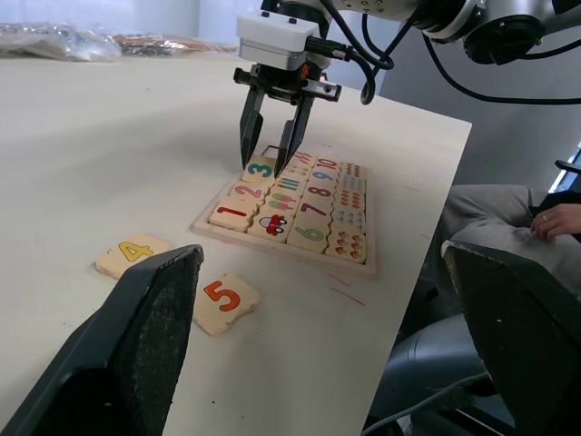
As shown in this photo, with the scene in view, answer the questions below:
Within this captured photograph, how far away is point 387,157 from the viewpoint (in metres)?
0.456

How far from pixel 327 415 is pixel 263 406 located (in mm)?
27

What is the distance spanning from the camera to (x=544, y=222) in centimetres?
84.9

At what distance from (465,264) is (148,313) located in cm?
7.5

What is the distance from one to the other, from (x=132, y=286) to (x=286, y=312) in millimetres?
133

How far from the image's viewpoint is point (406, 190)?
14.85 inches

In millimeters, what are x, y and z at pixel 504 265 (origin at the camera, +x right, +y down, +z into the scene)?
(47, 11, 76)

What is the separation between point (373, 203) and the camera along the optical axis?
0.333 metres

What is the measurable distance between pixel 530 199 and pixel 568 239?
22.0 cm

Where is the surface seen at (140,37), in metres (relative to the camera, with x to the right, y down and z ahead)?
(-0.298, -0.365, 0.726)

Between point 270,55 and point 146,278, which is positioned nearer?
point 146,278

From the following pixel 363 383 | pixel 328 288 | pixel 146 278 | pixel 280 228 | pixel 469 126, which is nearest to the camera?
pixel 146 278

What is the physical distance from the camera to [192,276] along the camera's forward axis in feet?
0.321

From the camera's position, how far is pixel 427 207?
350 mm

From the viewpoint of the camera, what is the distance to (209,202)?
0.272 m

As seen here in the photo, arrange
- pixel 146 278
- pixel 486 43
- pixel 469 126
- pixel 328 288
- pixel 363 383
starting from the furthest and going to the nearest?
pixel 469 126, pixel 486 43, pixel 328 288, pixel 363 383, pixel 146 278

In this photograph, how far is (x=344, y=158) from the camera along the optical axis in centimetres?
42.7

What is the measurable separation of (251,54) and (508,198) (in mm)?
1073

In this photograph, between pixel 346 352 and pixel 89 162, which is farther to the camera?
pixel 89 162

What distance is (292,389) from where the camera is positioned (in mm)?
155

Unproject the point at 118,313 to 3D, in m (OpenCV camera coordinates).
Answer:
(-0.030, 0.017, 0.063)

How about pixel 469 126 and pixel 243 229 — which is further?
pixel 469 126

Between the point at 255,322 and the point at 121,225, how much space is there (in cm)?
11.0
